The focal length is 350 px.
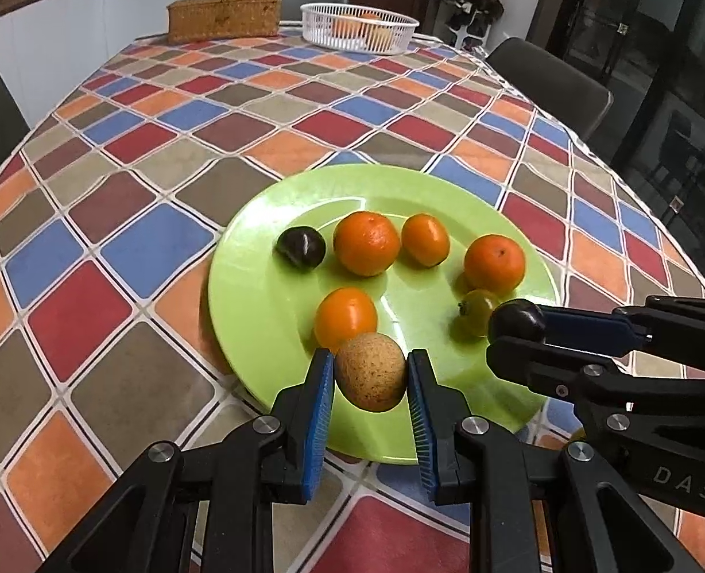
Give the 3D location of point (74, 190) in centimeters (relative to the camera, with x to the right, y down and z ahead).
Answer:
(-25.8, -8.3, 24.3)

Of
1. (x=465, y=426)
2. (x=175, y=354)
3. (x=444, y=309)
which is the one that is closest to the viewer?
(x=465, y=426)

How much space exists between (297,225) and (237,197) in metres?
0.066

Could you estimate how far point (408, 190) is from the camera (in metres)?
0.265

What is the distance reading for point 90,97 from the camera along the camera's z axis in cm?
37.7

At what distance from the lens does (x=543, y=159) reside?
39.7cm

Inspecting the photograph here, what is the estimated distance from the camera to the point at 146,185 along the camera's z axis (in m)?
0.257

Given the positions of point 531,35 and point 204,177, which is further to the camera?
point 531,35

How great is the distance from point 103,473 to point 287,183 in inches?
8.62

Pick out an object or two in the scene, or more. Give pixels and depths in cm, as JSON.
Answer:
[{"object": "green plate", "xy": [259, 248], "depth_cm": 20.7}, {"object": "speckled tan fruit", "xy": [372, 370], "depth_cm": 11.1}]

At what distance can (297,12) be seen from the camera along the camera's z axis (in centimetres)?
83.7

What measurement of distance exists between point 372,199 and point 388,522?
0.695 ft

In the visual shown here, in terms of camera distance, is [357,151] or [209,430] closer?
[209,430]

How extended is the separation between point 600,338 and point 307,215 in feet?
0.628

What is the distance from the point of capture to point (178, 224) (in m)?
0.233

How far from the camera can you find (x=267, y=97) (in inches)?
15.20

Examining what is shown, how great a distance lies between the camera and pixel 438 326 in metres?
0.203

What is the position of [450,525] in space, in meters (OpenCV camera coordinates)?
(0.045, 0.114, 0.135)
